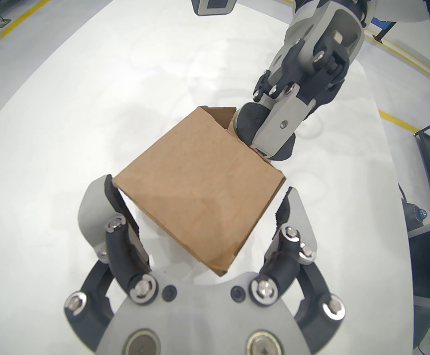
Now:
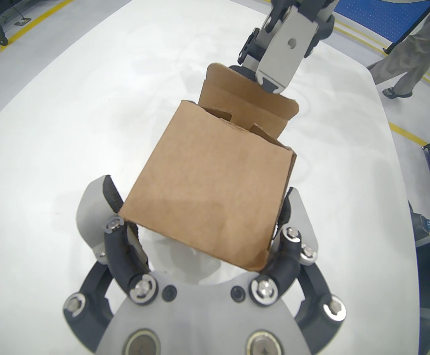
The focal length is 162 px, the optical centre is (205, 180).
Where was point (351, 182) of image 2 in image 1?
[345, 187]
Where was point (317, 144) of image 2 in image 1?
[311, 149]
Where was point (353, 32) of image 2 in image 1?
hidden
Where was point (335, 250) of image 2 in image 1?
[331, 259]
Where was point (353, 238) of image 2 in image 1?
[348, 244]
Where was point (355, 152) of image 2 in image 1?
[349, 154]
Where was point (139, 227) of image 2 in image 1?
hidden
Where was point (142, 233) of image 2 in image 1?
hidden
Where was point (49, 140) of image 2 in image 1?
[32, 166]
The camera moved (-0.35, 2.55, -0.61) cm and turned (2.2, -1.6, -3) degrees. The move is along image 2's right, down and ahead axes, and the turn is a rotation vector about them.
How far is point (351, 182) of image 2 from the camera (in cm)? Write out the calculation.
Match in image 1: (345, 187)
Lens distortion: too large to triangulate
Depth by eye ≈ 22.4 cm
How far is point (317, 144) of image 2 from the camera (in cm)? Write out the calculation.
Match in image 1: (311, 149)
Lens distortion: small
Without the rotation = (311, 149) rotated by (-2.2, 1.6, 3) degrees = (318, 161)
Parallax in y = 161 - 144 = 17 px
Pixels from centre = 161 - 180 = -19 px
Depth = (focal length × move down - pixels from centre × move ahead) / parallax = (162 × 2.55 - (-19) × (-0.61)) / 17 = (413.1 - 11.59) / 17 = 401.51 / 17 = 23.6 cm
